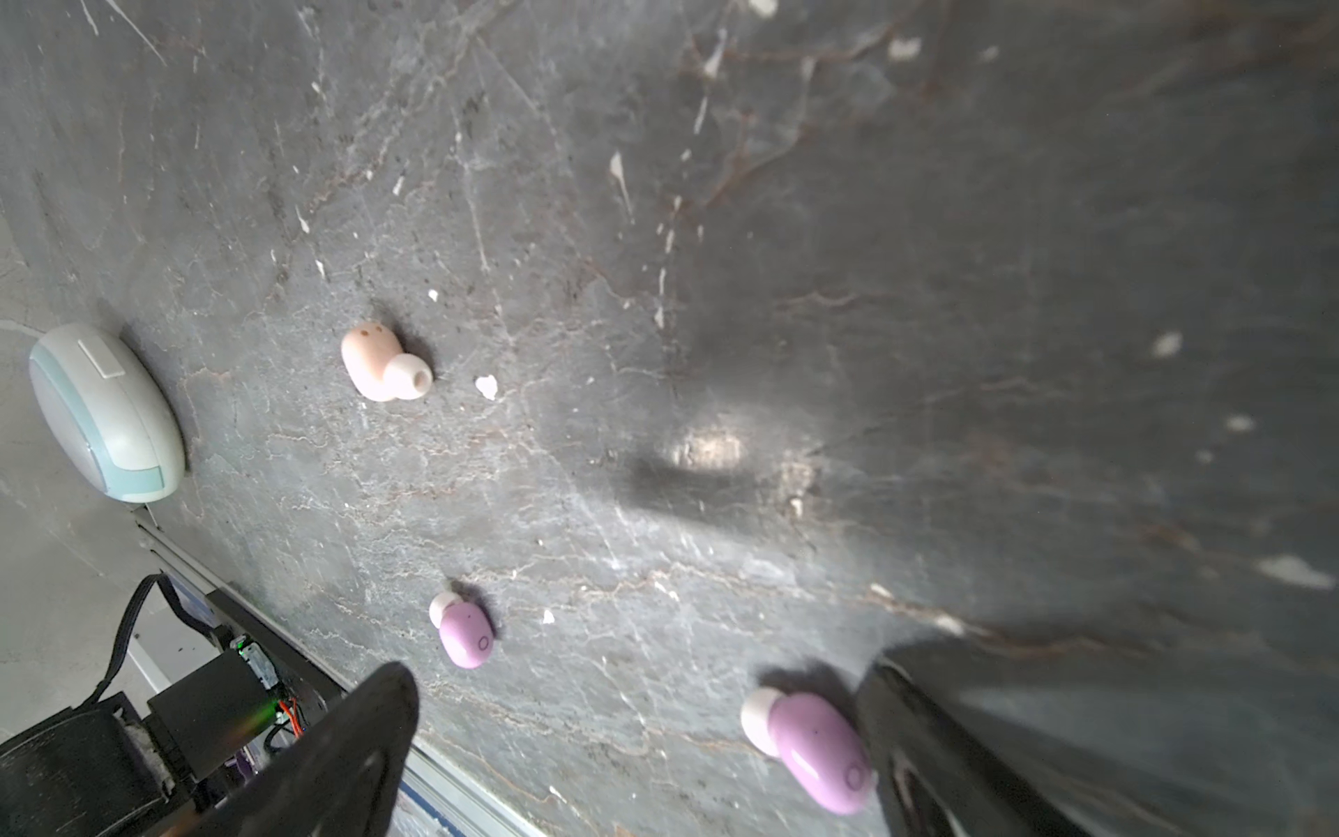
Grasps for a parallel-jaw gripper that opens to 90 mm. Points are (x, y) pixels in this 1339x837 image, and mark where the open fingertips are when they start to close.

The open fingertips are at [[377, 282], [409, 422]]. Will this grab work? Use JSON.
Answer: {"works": true}

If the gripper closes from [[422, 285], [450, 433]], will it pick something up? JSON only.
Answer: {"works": false, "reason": "slips"}

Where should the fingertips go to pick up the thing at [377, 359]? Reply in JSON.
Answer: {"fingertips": [[372, 277], [429, 432]]}

